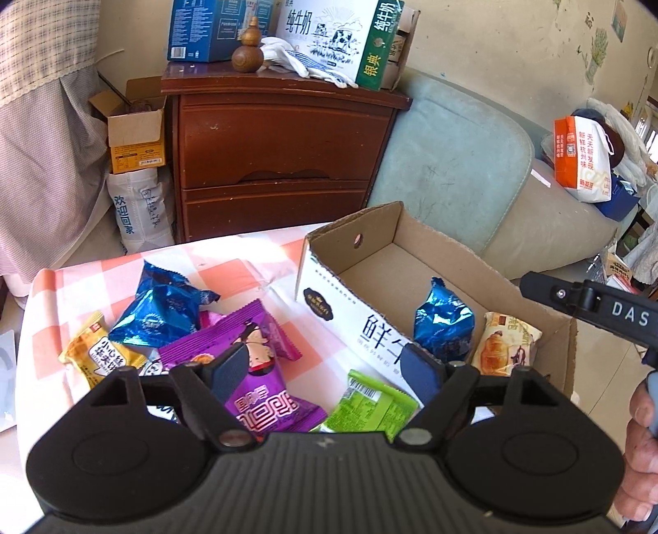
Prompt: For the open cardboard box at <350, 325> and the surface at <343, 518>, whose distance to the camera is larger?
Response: open cardboard box at <350, 325>

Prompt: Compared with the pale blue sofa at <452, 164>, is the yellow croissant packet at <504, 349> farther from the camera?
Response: No

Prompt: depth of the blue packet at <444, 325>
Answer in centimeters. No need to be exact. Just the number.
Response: 25

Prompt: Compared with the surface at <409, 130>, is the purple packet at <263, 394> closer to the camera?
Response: Yes

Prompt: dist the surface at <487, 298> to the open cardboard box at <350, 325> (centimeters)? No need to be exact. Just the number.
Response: 21

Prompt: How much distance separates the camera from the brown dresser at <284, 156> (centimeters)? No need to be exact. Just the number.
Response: 57

